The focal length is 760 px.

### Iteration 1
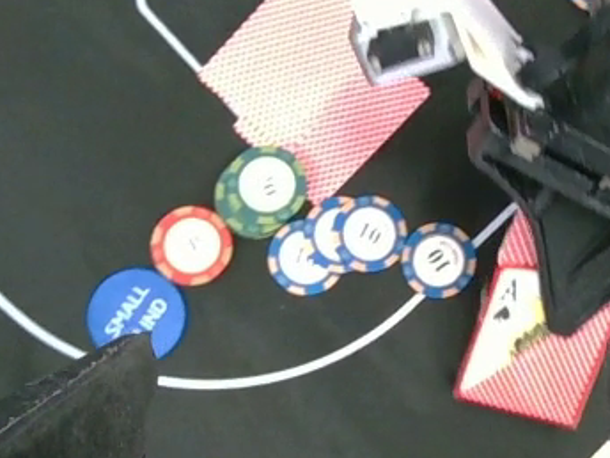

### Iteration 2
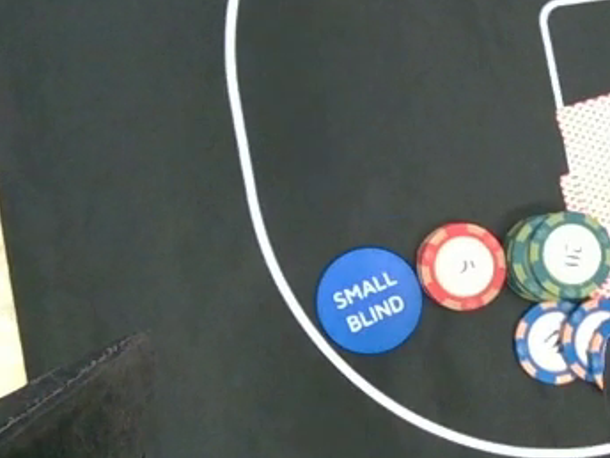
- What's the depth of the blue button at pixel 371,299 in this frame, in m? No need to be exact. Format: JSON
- {"estimate_m": 0.35}
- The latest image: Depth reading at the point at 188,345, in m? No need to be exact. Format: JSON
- {"estimate_m": 0.35}
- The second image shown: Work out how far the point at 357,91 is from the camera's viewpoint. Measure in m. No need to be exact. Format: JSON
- {"estimate_m": 0.36}
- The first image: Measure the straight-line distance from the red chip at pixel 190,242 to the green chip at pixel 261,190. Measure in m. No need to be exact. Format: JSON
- {"estimate_m": 0.04}
